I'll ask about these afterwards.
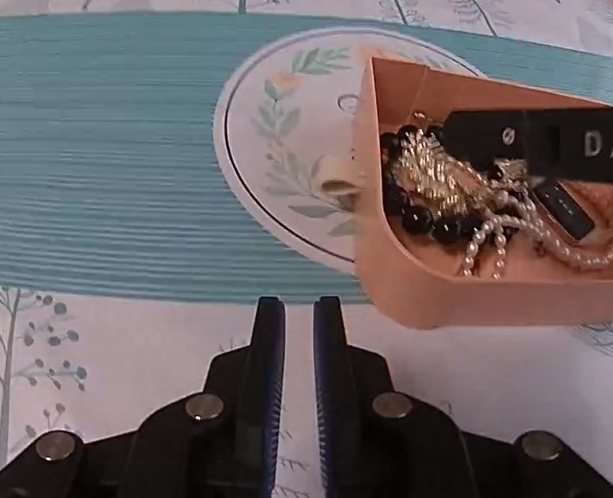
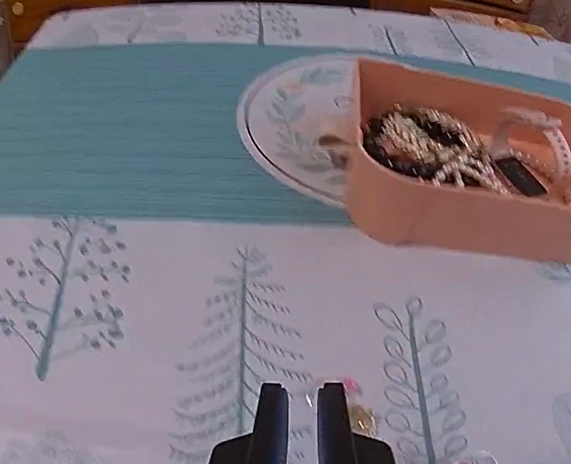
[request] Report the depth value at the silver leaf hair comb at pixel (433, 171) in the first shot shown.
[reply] Approximately 0.238 m.
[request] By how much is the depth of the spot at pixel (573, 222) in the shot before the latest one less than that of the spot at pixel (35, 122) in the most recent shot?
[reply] 0.102 m.
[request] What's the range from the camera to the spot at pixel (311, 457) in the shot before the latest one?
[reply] Approximately 0.185 m.
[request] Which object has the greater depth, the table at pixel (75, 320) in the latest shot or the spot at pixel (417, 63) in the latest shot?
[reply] The spot at pixel (417, 63) in the latest shot.
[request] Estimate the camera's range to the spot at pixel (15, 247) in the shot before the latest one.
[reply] Approximately 0.215 m.
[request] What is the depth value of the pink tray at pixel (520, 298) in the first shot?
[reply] Approximately 0.195 m.
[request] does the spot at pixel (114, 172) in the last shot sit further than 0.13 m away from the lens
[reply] Yes.
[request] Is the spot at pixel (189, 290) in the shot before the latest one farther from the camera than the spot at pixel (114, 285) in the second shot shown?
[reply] No.
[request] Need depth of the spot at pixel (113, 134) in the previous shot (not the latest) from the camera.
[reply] Approximately 0.258 m.
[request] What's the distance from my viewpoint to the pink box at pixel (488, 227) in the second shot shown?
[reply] Approximately 0.264 m.
